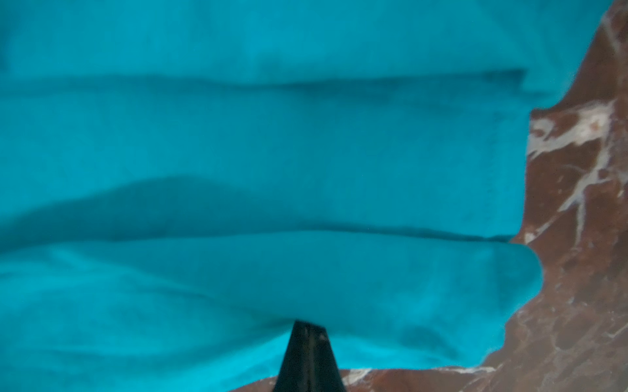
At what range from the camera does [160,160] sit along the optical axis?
0.069 meters

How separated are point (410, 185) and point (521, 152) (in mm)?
55

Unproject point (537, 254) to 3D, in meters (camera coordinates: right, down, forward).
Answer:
(0.133, 0.031, 0.127)

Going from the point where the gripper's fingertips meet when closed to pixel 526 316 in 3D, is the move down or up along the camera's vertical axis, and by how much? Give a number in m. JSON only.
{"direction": "down", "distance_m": 0.022}

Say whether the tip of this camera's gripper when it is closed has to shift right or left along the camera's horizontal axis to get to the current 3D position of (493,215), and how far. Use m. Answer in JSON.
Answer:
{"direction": "right", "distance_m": 0.088}

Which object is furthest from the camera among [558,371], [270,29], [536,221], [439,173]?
[558,371]

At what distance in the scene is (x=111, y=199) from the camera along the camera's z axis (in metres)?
0.070

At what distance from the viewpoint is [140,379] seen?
8.9cm

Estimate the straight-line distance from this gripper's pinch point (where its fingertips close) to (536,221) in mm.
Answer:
132

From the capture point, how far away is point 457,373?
14.6cm

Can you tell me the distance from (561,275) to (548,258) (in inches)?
0.89

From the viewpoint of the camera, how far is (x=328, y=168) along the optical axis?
0.082 metres

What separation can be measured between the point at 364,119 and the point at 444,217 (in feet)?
0.183

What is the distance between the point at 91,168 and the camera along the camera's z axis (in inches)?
2.56

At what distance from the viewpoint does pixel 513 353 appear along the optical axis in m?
0.153

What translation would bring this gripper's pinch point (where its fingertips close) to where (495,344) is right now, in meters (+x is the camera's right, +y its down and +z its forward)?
(0.102, 0.023, 0.023)

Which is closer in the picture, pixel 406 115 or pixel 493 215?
pixel 406 115

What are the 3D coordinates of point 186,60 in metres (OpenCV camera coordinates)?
(-0.033, -0.035, 0.061)

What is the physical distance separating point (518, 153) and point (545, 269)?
0.282ft

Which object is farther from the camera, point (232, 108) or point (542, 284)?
point (542, 284)

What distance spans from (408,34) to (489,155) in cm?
6.2

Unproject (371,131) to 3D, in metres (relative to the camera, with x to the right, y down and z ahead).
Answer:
(0.023, -0.022, 0.080)

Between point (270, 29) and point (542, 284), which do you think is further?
point (542, 284)

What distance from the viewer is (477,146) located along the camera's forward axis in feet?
0.298

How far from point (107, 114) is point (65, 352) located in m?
0.085

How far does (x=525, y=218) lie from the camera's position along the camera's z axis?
115mm

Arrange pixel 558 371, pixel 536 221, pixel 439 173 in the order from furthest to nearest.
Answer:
pixel 558 371
pixel 536 221
pixel 439 173
